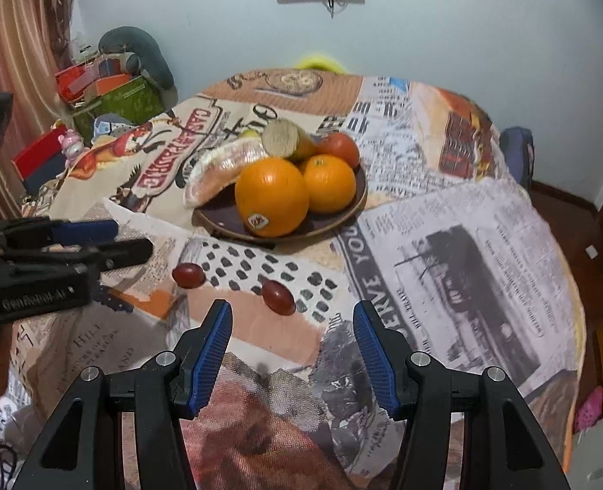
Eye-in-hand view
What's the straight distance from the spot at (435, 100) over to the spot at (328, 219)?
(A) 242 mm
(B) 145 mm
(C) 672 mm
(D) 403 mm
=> D
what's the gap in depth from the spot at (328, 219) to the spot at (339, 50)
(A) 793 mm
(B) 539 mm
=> A
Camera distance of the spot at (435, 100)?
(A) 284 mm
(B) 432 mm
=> B
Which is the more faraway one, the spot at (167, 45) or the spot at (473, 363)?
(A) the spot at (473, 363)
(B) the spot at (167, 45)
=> B
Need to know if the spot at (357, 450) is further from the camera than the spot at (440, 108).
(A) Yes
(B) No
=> B
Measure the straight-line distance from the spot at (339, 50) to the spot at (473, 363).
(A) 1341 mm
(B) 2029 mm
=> A
